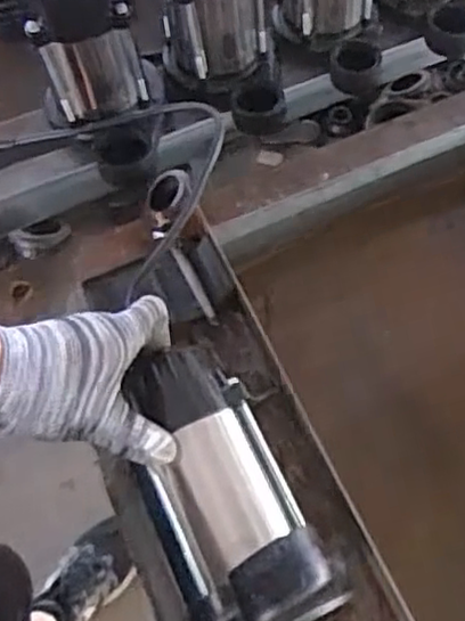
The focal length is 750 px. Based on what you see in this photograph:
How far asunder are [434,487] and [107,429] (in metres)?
0.408

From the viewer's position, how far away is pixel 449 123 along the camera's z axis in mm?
741

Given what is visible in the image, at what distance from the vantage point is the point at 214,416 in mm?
548

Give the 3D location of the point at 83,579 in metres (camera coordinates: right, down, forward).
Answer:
(-0.220, 0.401, 1.288)

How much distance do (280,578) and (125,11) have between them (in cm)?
45.9

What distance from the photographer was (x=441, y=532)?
2.515ft

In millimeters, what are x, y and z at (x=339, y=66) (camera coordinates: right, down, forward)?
(111, -257, 750)

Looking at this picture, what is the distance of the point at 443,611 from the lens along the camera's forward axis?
29.98 inches

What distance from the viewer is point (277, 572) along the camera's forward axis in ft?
1.415

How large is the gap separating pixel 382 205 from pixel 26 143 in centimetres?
38.4

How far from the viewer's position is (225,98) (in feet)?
2.398

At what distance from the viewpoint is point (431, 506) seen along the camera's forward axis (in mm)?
776

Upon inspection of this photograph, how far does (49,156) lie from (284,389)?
0.329m

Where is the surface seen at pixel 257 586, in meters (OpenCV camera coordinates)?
(0.016, 0.144, 0.434)

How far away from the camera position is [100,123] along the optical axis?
0.720 meters

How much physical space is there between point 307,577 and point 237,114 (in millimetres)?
449

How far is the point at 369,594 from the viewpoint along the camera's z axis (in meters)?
0.558

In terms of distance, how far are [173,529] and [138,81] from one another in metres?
0.414
